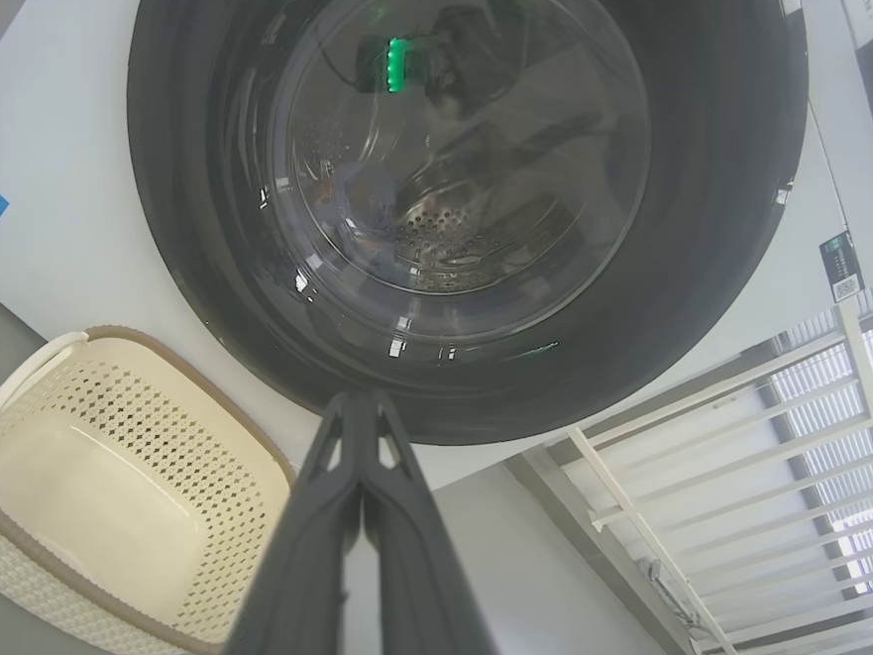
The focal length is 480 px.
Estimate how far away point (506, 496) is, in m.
1.382
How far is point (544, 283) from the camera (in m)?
0.405
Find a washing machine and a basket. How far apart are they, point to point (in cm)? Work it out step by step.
Washing machine: at (460, 190), depth ≈ 39.5 cm
Basket: at (117, 490), depth ≈ 50.0 cm
Offset in the image plane ≈ 44.8 cm
Depth offset = 50.0 − 39.5 = 10.5 cm
Straight-line distance = √(offset in the image plane² + depth offset²) = √(44.8² + 10.5²) = 46.0 cm
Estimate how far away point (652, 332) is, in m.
0.377
